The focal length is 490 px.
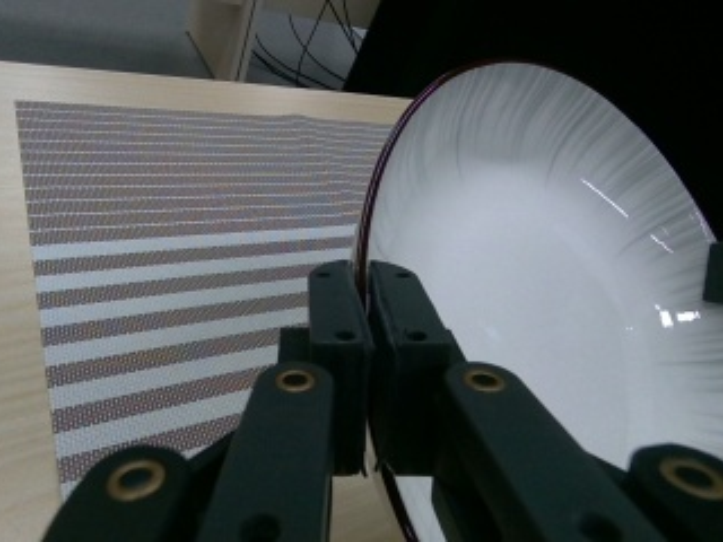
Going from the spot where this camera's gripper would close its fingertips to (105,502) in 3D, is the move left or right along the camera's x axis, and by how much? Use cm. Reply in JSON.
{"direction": "left", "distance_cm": 2.7}

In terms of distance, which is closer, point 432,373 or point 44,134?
point 432,373

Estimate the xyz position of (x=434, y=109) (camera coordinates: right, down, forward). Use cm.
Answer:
(2.4, -5.3, 16.3)

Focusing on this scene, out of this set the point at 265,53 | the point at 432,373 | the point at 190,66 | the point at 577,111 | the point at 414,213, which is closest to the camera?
the point at 432,373

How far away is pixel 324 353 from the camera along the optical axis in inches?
3.04

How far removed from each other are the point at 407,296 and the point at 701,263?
170 mm

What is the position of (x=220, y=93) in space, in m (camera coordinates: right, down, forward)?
(-0.132, -0.166, 0.448)

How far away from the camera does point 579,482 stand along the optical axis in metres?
0.05

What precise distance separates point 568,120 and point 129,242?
0.785 feet

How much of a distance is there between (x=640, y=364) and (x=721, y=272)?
4.8 centimetres

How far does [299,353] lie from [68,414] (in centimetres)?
17.3

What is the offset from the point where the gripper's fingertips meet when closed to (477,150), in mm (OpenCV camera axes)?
(41, -51, 65)

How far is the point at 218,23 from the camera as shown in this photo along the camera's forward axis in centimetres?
175.0

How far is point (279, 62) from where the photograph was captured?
206.5cm

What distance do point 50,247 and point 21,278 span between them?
0.03 metres

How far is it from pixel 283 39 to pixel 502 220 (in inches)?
90.88

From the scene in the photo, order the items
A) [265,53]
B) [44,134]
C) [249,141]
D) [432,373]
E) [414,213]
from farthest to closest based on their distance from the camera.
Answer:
1. [265,53]
2. [249,141]
3. [44,134]
4. [414,213]
5. [432,373]

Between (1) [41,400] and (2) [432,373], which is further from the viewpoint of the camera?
(1) [41,400]

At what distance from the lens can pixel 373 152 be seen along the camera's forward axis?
0.48 m

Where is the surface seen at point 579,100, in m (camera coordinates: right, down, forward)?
(0.082, -0.065, 0.193)

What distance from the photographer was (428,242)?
0.547 ft

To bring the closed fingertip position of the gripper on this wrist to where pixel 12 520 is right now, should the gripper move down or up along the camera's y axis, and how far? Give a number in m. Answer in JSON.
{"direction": "down", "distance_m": 0.086}

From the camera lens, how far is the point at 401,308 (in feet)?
0.29

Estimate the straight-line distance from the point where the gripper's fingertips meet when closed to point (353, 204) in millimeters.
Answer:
292

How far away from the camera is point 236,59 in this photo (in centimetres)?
169.5

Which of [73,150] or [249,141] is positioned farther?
[249,141]

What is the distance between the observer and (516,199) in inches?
7.50
